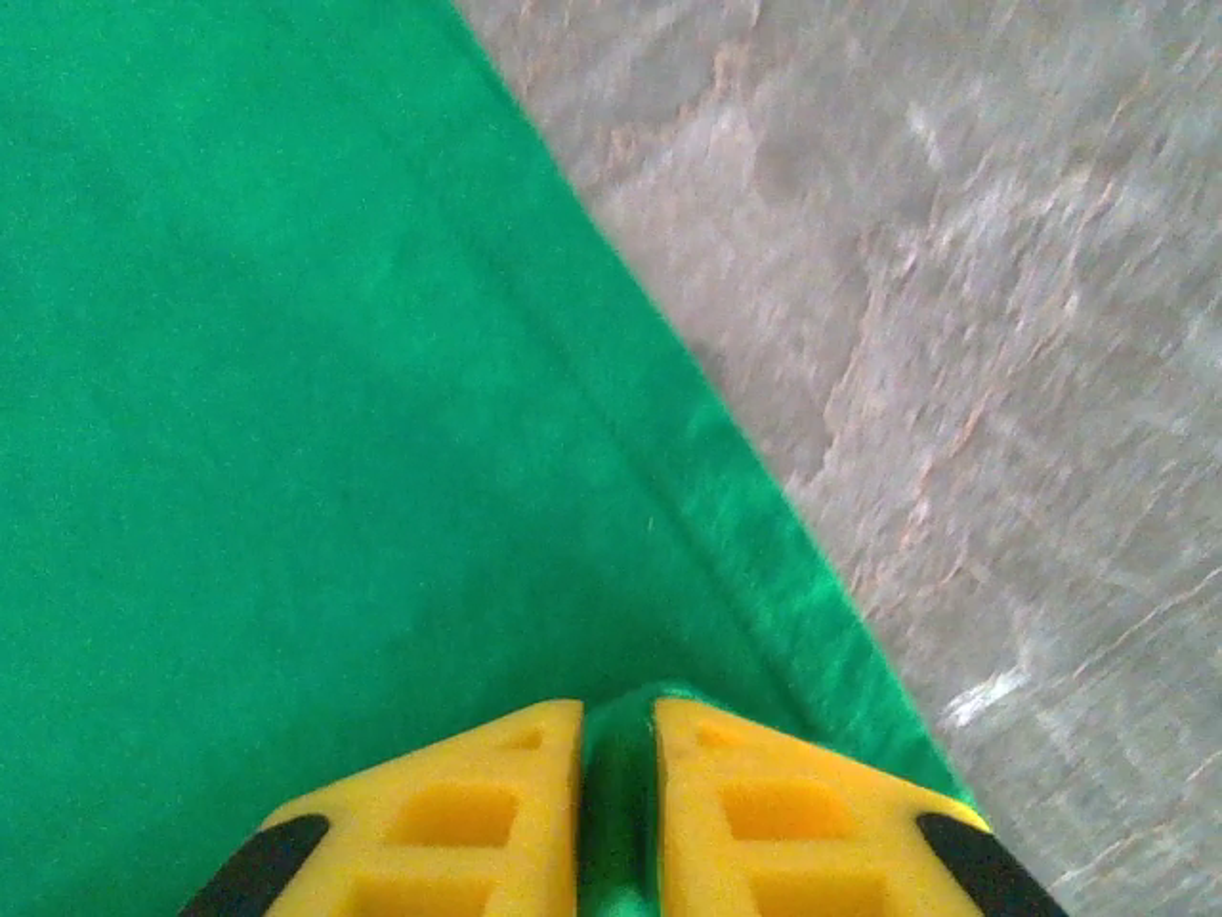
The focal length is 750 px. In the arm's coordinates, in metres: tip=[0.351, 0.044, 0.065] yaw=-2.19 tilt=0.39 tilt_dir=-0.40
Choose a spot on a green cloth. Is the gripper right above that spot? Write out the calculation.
Green cloth: pixel (287, 344)
Going straight down, the gripper lands at: (643, 621)
Gap right in the image ≈ -0.067 m
Gap up in the image ≈ 0.051 m
Image right, in the arm's axes = (cos(yaw), sin(yaw)) = (cos(-2.19), sin(-2.19)) = (-0.580, -0.814)
Image up, in the arm's axes = (-sin(yaw), cos(yaw)) = (0.814, -0.580)
Move = gap right × image right + gap up × image up = -0.067 × (-0.580, -0.814) + 0.051 × (0.814, -0.580) = (0.080, 0.025) m
Target = tip + move = (0.351, 0.044) + (0.080, 0.025) = (0.431, 0.069) m
Distance to move = √(0.080² + 0.025²) = 0.084 m
Lined up (within 0.02 m)? 0.084 ≥ 0.02, so no
